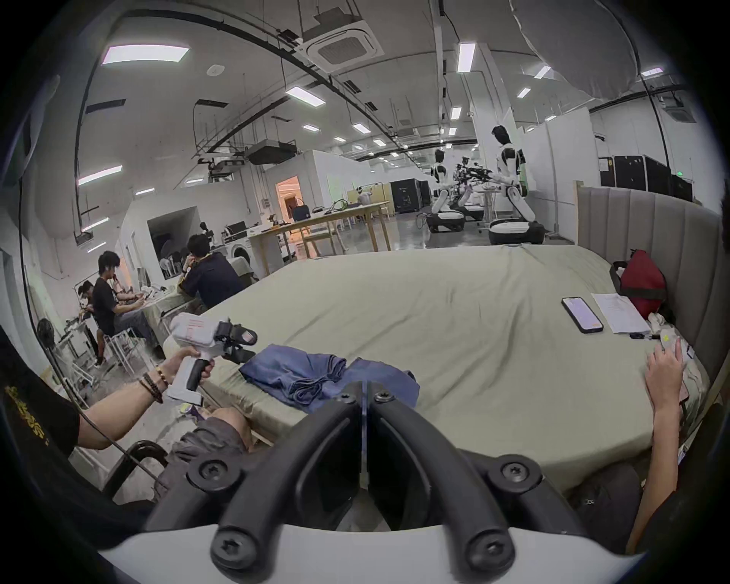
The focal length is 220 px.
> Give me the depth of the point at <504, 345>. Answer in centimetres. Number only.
39.7
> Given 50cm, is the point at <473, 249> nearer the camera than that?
No
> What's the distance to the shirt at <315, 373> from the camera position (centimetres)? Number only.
41.9
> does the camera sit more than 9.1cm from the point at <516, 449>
Yes
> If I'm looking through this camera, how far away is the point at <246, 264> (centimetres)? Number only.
216.0
